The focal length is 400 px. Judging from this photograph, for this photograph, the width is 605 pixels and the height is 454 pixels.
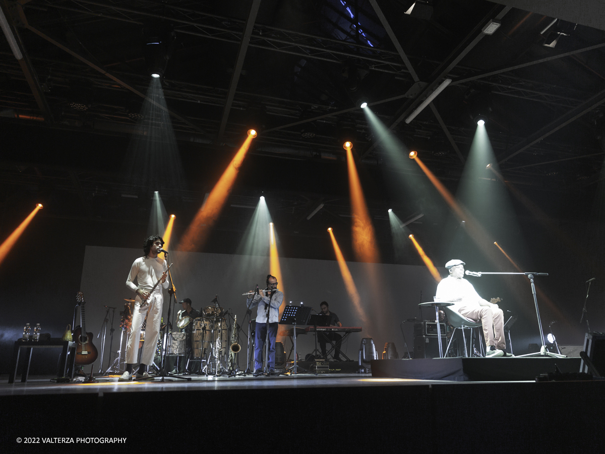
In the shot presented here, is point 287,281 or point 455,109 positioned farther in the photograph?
point 287,281

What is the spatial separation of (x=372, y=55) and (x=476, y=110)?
2.33m

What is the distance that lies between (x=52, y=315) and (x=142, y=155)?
561 centimetres

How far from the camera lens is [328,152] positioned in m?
8.98

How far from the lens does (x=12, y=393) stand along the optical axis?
1.51 meters

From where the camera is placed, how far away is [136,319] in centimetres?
435

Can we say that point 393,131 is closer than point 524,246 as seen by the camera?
Yes

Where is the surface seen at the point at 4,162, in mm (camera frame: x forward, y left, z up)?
(6742, 5030, 1093)

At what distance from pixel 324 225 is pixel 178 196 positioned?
4.38 meters

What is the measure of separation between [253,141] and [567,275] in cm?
838

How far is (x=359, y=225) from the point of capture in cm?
1243

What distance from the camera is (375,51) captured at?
6.06 meters

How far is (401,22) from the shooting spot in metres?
6.38

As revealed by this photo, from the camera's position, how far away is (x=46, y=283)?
10469mm

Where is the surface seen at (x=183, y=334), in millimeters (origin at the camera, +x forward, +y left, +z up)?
(7941, 2359, -2138)

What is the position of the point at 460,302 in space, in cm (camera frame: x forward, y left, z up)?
(496, -196, -94)

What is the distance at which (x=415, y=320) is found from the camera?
926 cm

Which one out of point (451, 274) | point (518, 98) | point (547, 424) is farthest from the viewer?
point (518, 98)

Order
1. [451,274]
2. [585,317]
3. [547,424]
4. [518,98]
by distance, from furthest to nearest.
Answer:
[585,317] → [518,98] → [451,274] → [547,424]

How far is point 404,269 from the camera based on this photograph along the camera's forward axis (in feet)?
42.0

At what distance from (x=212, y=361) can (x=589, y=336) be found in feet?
22.2

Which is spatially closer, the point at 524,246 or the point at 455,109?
the point at 455,109

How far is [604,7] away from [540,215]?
630 centimetres
